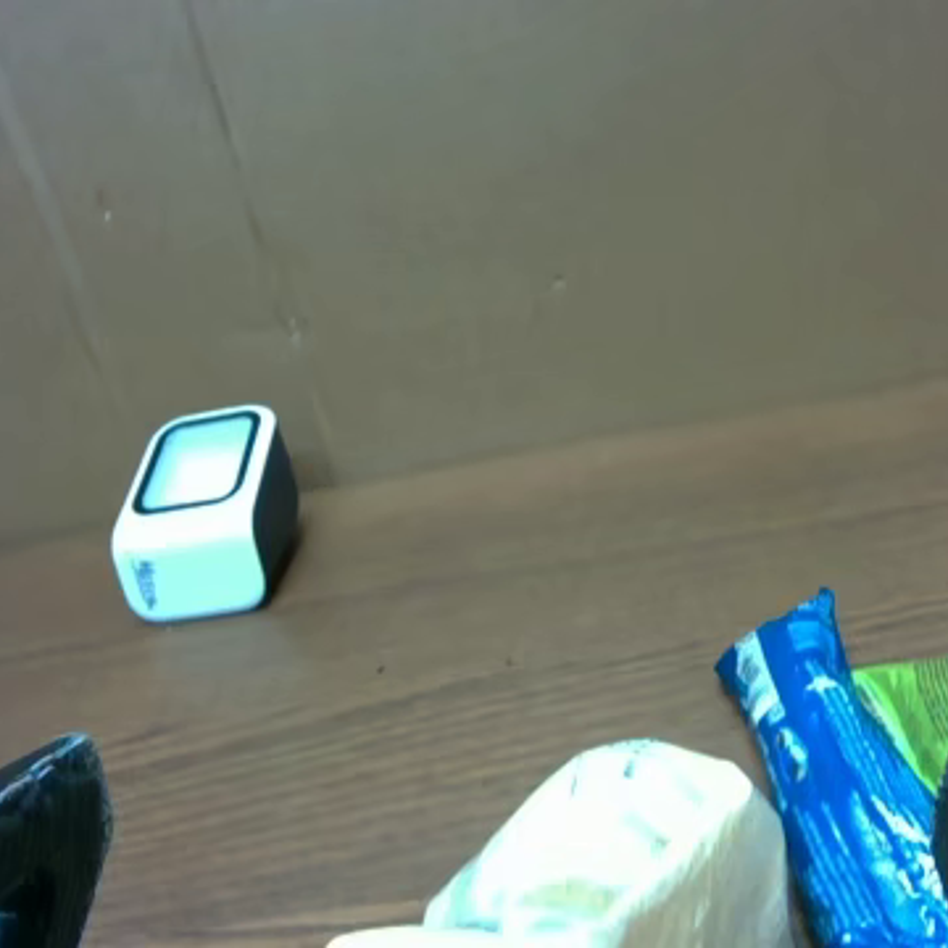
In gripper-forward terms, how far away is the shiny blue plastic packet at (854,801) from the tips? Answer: About 12.3 cm.
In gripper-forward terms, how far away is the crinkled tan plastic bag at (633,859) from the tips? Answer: About 7.5 cm.
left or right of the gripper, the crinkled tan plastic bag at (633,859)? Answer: Right.
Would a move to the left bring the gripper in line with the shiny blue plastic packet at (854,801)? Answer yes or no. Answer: No.
